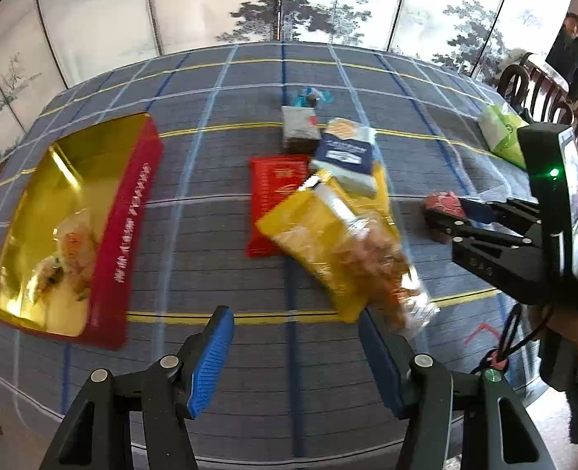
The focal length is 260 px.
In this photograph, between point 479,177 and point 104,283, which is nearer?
point 104,283

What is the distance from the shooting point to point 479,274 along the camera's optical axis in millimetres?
135

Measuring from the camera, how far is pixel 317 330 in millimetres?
173

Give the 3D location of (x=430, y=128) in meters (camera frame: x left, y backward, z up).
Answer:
(-0.204, -0.309, 0.158)

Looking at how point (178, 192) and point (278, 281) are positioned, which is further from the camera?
point (178, 192)

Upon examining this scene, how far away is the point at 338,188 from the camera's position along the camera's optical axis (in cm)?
19.7

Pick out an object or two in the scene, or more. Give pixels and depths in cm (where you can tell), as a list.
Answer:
- grey-brown packet (300, 128): 24.3 cm
- blue biscuit pack (347, 153): 22.1 cm
- red packet (272, 187): 22.1 cm
- yellow bag (335, 241): 17.7 cm
- standing person (571, 55)

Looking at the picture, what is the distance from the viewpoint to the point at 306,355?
0.163m

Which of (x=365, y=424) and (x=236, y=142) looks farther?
(x=236, y=142)

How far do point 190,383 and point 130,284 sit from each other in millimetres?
159

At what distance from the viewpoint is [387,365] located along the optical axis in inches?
2.85

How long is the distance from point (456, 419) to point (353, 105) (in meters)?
0.381

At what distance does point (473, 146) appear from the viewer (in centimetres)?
30.2

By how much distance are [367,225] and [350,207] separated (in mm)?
24

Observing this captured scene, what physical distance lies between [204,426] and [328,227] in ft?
0.556

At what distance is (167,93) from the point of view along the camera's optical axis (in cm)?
33.2

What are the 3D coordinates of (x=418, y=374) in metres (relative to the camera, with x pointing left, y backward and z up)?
(-0.041, -0.064, -0.044)

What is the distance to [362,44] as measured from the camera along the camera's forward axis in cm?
83.8
